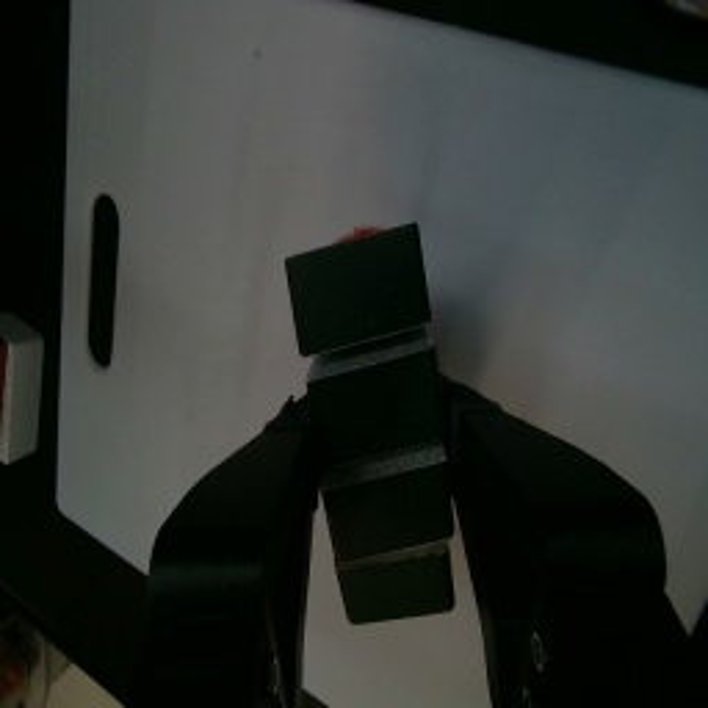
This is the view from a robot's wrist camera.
What is the distance between the camera and the board @ (418, 167) in cm? Round it.
approx. 19 cm

Determine the distance from the spot at (225, 490) to the board @ (418, 167). Measure in cm. Round it.
approx. 14 cm

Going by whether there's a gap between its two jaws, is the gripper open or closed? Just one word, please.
Open

What depth does the camera see the spot @ (369, 374) at in cm? Round it.
approx. 11 cm

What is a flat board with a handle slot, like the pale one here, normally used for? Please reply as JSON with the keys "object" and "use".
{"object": "cutting board", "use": "chopping and slicing food"}

Let me check the distance from the spot @ (369, 374) to the spot at (678, 311). Measure in cm. Round it.
approx. 13 cm

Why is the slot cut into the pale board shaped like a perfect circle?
The slot isn't a circle; it's long and narrow with rounded ends.

